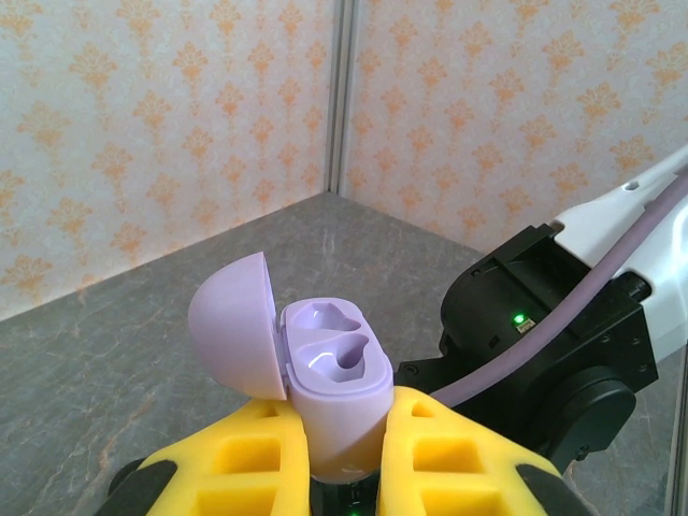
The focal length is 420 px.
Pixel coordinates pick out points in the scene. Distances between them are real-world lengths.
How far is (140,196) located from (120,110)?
0.425ft

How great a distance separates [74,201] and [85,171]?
44mm

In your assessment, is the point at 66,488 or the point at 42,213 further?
the point at 42,213

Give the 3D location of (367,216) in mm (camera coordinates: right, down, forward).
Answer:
(59, -87, 876)

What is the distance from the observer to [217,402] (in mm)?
455

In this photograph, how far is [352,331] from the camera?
0.295ft

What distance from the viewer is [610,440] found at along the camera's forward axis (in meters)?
0.17

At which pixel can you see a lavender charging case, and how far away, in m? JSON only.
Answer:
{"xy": [335, 376], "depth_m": 0.082}

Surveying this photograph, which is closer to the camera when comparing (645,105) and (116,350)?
(116,350)

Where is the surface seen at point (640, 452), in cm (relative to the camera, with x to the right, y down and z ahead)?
(31.9, 20.4, 44.3)

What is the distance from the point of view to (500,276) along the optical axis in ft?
0.64

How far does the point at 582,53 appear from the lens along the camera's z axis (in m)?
0.63

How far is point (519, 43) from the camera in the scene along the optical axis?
67.1 cm

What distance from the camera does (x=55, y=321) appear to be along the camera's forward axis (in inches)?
21.27

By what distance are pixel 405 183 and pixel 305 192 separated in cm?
22.7

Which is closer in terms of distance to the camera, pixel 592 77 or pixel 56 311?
pixel 56 311

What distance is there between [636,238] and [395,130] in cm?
75.2

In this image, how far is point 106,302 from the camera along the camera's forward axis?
58.2cm
